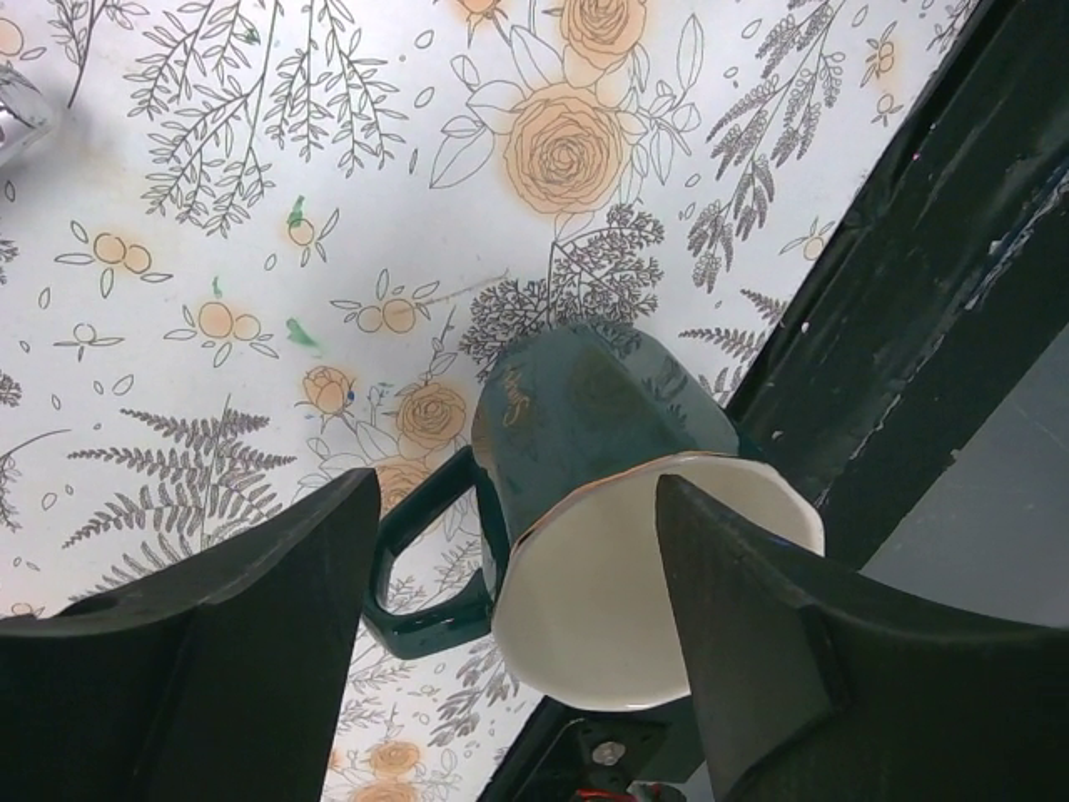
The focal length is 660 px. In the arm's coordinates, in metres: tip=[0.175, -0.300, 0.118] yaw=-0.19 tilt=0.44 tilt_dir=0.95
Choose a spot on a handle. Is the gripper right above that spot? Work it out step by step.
Handle: pixel (421, 634)
Going straight down, the gripper lands at: (515, 486)
Error right in the image ≈ -0.024 m
Error up in the image ≈ -0.045 m
Image right, in the arm's axes = (cos(yaw), sin(yaw)) = (cos(-0.19), sin(-0.19)) = (0.982, -0.189)
Image up, in the arm's axes = (-sin(yaw), cos(yaw)) = (0.189, 0.982)
Move = error right · image right + error up · image up = -0.024 · (0.982, -0.189) + (-0.045) · (0.189, 0.982) = (-0.032, -0.040) m
New position = tip + move = (0.175, -0.300) + (-0.032, -0.040) = (0.143, -0.340) m
Distance to move = √((-0.032)² + (-0.040)²) = 0.051 m
Lined up (within 0.02 m)? 0.051 ≥ 0.02, so no
